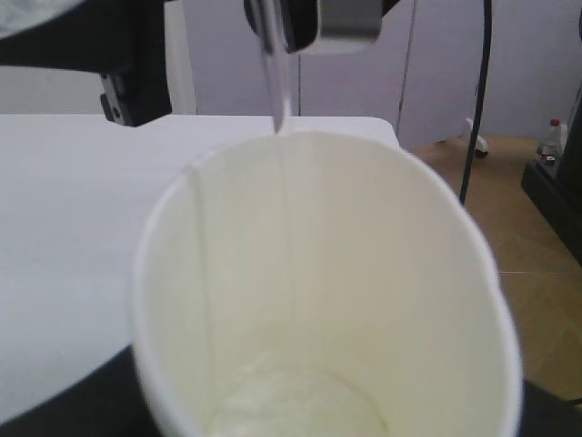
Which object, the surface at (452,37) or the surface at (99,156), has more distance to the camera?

The surface at (452,37).

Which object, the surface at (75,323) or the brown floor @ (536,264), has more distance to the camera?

The brown floor @ (536,264).

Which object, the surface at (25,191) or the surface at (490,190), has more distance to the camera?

The surface at (490,190).

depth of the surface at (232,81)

Approx. 6.0 ft.

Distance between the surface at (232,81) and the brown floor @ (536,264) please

Approx. 4.4 ft.

